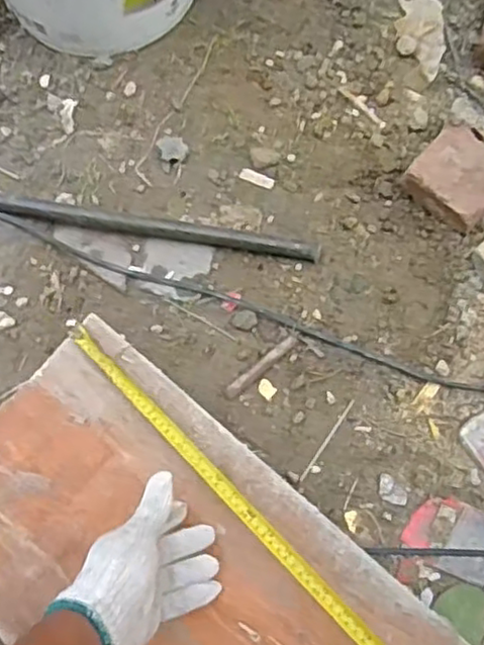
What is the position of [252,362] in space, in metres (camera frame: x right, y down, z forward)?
(0.012, 0.048, 0.800)

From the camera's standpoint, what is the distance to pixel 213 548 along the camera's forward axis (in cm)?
67.1

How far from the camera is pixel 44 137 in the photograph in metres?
0.938

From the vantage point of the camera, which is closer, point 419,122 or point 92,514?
point 92,514

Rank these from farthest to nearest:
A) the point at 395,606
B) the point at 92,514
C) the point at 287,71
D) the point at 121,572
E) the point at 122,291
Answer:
the point at 287,71 → the point at 122,291 → the point at 92,514 → the point at 395,606 → the point at 121,572

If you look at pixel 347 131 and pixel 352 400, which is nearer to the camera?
pixel 352 400

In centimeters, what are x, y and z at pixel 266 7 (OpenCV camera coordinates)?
(3.6, -42.8, 99.6)

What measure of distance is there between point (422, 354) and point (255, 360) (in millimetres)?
195

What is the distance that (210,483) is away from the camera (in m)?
0.674

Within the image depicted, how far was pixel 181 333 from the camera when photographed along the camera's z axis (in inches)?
32.26

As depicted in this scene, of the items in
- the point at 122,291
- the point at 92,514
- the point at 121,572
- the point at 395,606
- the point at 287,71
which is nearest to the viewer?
the point at 121,572

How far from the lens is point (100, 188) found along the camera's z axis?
2.964 feet

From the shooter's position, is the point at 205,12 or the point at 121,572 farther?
the point at 205,12

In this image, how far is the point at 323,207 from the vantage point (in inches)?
34.17

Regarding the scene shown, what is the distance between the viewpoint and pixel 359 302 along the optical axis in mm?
817

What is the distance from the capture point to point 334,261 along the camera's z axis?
0.837 meters

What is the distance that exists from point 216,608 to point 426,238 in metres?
0.498

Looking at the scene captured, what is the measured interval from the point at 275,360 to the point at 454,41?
501mm

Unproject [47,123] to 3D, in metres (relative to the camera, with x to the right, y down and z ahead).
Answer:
(-0.252, -0.255, 0.946)

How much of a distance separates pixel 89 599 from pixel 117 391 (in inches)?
11.33

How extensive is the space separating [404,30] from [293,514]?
66.5 cm

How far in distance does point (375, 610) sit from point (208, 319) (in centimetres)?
37.7

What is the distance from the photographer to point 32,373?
0.810 m
